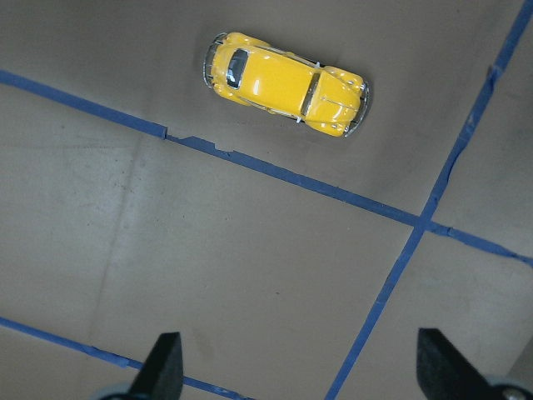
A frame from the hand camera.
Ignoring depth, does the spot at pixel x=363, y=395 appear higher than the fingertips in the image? No.
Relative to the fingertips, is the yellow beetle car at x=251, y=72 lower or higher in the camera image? Higher.
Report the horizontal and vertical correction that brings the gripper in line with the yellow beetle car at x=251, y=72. 0.024 m left / 0.133 m up.
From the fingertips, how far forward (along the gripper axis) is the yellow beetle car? 0.126 m.
